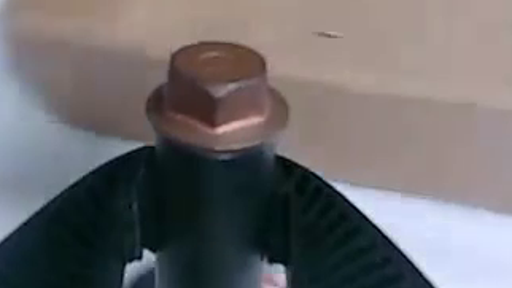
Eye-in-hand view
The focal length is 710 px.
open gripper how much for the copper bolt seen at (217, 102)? 23 mm
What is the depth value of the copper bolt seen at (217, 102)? 112 mm
